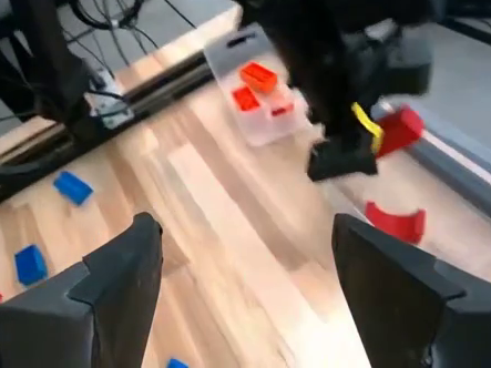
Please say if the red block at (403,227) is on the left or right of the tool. right
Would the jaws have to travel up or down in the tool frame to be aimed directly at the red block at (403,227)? down
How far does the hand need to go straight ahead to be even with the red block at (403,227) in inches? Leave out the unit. 10.1
